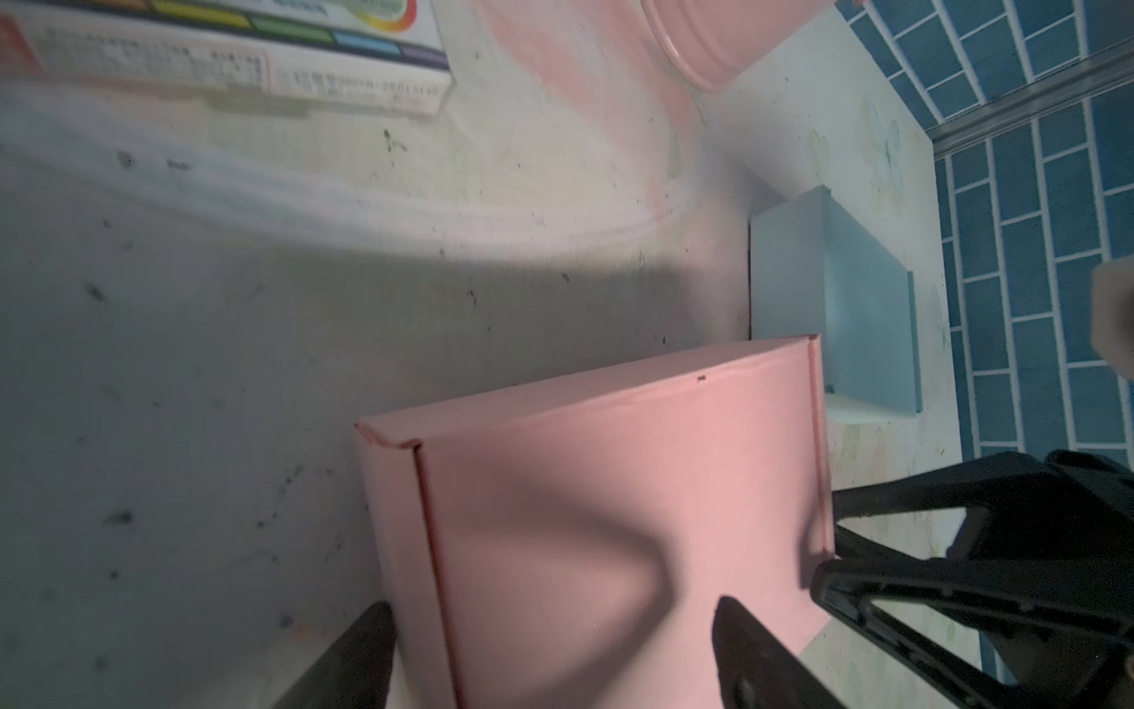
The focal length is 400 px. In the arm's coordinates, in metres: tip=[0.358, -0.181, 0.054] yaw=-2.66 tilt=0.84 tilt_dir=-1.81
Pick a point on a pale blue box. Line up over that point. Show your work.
Pale blue box: at (834, 308)
Where the gripper would land: (548, 618)
Offset right in the picture ≈ 0.184 m
Offset up in the picture ≈ 0.104 m
Picture right, in the arm's axes = (cos(yaw), sin(yaw)) = (cos(-2.66), sin(-2.66)) = (-0.886, -0.463)
Picture up, in the arm's axes = (-sin(yaw), cos(yaw)) = (0.463, -0.886)
Move = offset right * picture right + offset up * picture up = 0.184 * (-0.886, -0.463) + 0.104 * (0.463, -0.886) = (-0.115, -0.177) m
Goal = tip + move = (0.358, -0.181) + (-0.115, -0.177) = (0.243, -0.358) m
Length of the move = sqrt((-0.115)^2 + (-0.177)^2) = 0.211 m
Lined up to begin with (within 0.02 m)? 0.211 >= 0.02, so no
